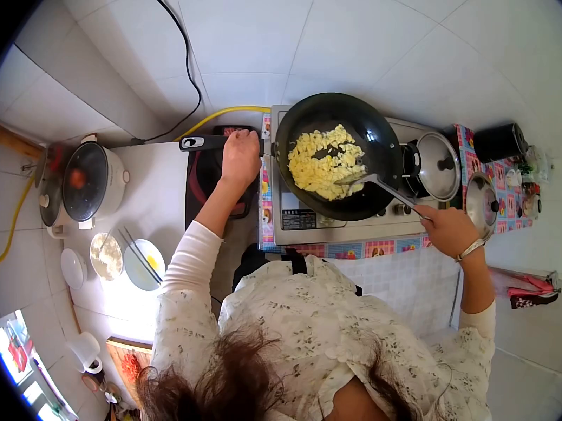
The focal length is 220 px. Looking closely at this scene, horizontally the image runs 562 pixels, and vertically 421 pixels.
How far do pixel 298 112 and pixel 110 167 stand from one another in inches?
20.91

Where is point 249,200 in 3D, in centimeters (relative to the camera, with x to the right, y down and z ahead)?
(-13.4, -4.0, 90.0)

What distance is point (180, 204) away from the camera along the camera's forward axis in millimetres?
599

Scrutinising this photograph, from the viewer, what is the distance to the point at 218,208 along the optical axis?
37.1 cm

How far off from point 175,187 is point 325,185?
1.410 ft

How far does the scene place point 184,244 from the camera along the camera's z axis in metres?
0.336

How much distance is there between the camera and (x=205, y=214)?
1.204 ft

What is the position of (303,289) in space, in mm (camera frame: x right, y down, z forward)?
(30, 112, 294)

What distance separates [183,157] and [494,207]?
114.7 centimetres

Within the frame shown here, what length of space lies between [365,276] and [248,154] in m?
1.358

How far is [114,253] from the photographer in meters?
0.481

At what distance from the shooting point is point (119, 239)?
1.626 feet

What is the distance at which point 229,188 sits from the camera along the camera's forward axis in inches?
14.89

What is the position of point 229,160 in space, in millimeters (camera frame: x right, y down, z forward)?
(-95, -92, 387)

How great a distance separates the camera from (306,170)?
21.05 inches

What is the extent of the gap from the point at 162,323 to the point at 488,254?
6.864 ft

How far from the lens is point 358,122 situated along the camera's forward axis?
19.49 inches

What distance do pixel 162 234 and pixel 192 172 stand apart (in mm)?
394
